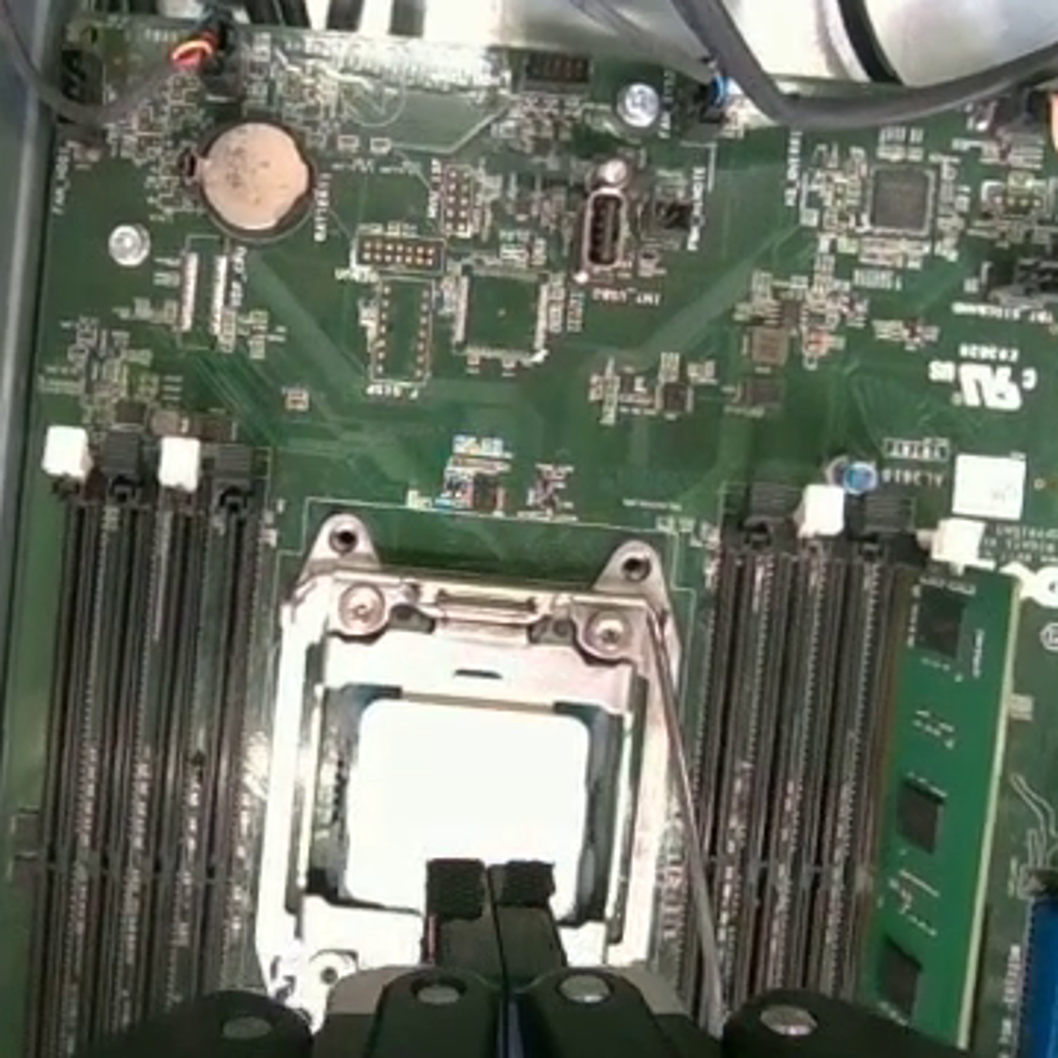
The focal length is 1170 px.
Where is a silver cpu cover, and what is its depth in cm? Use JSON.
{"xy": [462, 718], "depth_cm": 21.6}
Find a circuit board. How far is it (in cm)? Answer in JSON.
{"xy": [454, 351], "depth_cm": 22.3}
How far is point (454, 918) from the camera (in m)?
0.140
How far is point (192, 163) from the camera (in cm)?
21.6
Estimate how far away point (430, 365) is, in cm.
22.3
